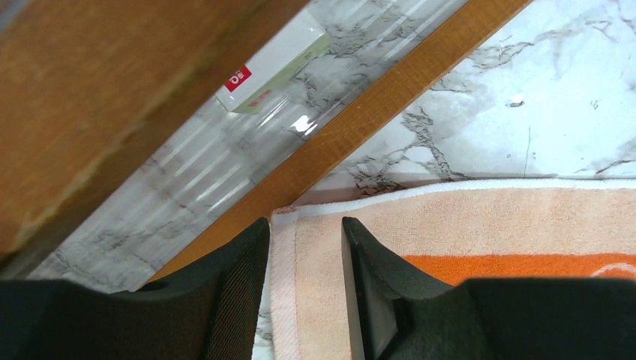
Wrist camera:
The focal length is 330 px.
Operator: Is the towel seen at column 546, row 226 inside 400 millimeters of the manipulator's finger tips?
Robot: Yes
